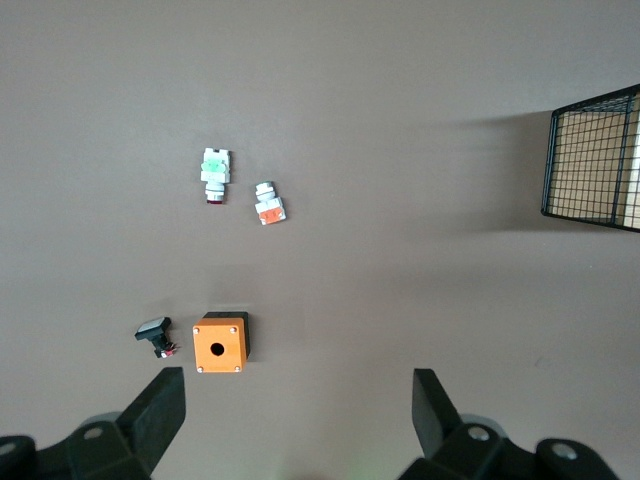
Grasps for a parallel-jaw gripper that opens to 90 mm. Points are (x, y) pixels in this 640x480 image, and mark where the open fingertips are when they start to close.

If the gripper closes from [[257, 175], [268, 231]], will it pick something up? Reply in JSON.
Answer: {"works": true}

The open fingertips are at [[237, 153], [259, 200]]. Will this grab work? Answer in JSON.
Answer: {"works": false, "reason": "finger_hits_object"}

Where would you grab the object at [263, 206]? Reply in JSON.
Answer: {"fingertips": [[252, 208], [287, 196]]}

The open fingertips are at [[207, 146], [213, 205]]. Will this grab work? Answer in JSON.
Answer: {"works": true}

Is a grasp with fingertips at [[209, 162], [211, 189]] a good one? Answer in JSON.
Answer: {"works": false, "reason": "too_narrow"}

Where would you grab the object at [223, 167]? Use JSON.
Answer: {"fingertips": [[199, 173], [236, 178]]}

